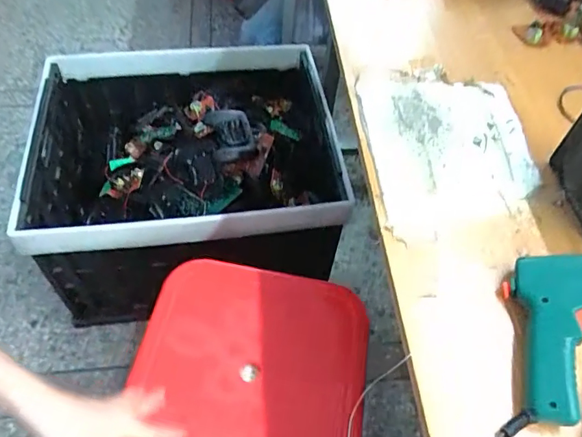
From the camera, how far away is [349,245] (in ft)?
4.499

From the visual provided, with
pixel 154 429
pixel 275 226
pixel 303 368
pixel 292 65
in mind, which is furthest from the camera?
pixel 292 65

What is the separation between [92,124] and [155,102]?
0.161 meters

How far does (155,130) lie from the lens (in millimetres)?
1130

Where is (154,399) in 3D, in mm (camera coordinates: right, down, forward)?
(-151, 198, 533)

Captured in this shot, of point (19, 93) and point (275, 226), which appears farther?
point (19, 93)

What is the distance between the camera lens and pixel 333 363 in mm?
652

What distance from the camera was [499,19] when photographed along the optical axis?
888 millimetres

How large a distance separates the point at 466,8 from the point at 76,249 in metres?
0.838

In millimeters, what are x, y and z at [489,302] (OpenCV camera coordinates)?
(208, 88, 514)

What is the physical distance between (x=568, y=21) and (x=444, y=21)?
0.210 metres

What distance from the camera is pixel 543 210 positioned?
1.798 feet

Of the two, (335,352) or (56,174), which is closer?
(335,352)

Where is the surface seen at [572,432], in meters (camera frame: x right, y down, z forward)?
(0.234, 0.178, 0.413)

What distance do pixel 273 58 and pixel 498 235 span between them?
84.3 cm

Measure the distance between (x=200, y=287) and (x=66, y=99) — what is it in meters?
0.713

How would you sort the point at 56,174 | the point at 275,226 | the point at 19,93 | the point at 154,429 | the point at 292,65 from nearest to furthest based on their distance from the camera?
1. the point at 154,429
2. the point at 275,226
3. the point at 56,174
4. the point at 292,65
5. the point at 19,93

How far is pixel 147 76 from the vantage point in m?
1.194

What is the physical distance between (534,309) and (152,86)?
3.372 ft

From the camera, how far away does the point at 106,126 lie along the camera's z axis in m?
1.168

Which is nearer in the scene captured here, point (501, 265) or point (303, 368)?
point (501, 265)

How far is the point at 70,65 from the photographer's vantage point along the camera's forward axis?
3.704 ft

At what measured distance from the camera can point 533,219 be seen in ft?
1.772
